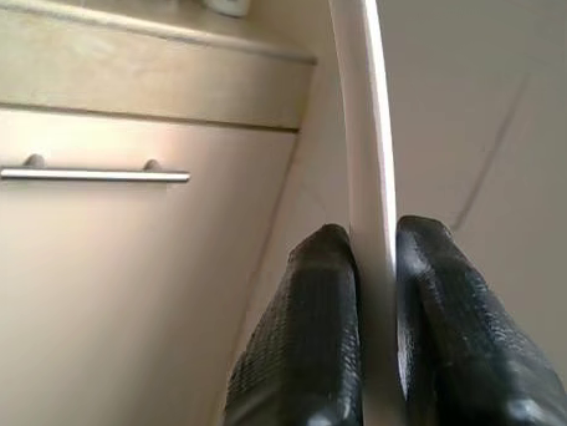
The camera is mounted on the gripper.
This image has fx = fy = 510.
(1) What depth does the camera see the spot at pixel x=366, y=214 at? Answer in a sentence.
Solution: The camera is 78 mm from the spot at pixel x=366, y=214.
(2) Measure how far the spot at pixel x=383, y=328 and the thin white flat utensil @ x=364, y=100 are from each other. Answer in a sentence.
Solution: My estimate is 36 mm.
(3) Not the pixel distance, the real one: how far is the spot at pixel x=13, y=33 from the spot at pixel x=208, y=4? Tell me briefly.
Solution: 221 mm or so.
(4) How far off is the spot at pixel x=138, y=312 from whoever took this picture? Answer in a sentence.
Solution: The spot at pixel x=138, y=312 sits about 547 mm away.
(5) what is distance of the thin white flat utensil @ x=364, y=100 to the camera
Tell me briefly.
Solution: Close to 79 mm.
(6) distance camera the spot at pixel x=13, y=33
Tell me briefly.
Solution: Looks like 340 mm.
